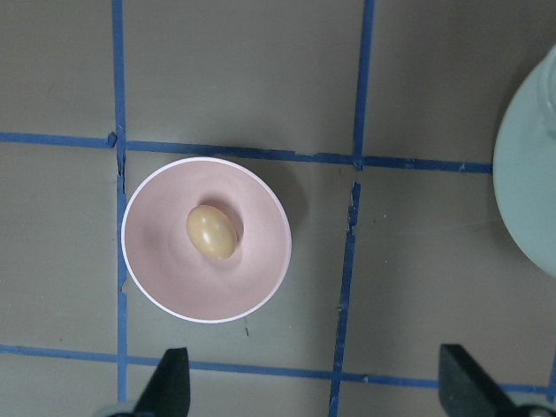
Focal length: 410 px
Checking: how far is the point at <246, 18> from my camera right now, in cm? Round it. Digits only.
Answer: 38
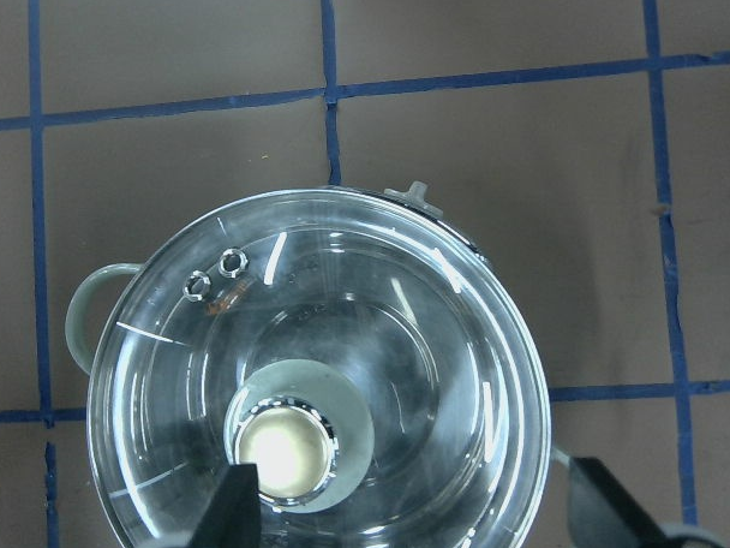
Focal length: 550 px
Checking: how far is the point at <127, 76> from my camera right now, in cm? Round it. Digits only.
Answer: 45
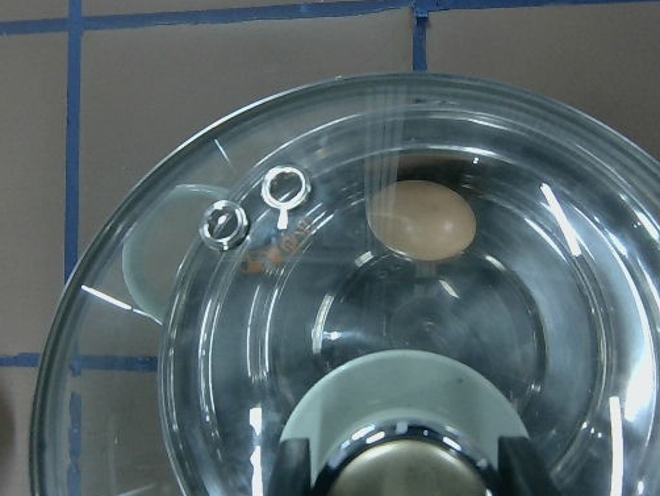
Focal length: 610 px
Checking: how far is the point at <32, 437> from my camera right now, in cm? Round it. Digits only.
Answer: 21
